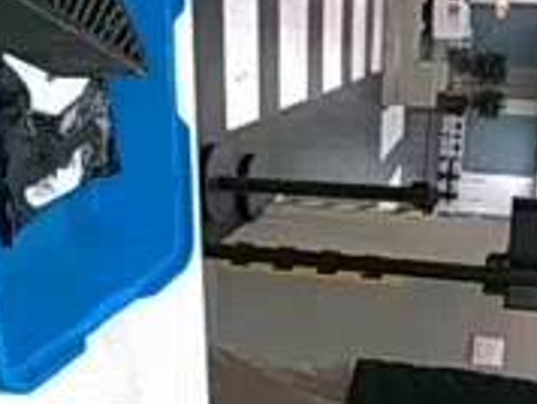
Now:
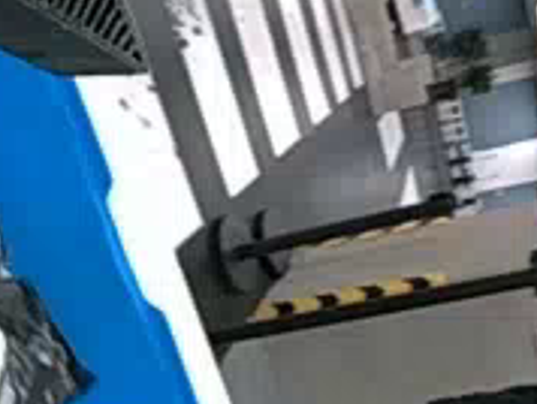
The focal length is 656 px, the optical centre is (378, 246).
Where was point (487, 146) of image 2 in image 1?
[478, 169]
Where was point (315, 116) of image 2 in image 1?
[326, 84]
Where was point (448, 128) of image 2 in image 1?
[446, 141]
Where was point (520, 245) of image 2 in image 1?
[482, 244]
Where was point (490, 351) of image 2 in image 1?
[426, 342]
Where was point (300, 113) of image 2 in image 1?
[313, 76]
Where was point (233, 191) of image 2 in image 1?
[231, 125]
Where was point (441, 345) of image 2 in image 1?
[384, 324]
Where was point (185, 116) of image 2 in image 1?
[209, 41]
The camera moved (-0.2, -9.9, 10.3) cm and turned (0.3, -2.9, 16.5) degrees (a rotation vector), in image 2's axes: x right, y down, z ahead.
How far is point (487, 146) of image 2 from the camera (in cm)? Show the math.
Same point in image 1: (478, 169)
Lens distortion: small
Corrected for the turn = (478, 169) rotated by (-0.3, 2.9, -16.5) degrees = (486, 142)
Disparity in y = 142 - 146 = -4 px, too small to triangulate
Depth by eye: about 808.4 cm
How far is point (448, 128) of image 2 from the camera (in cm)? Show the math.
Same point in image 1: (446, 141)
Lens distortion: small
Corrected for the turn = (446, 141) rotated by (-0.3, 2.9, -16.5) degrees = (447, 124)
Disparity in y = 124 - 128 = -4 px, too small to triangulate
Depth by eye: about 814.3 cm
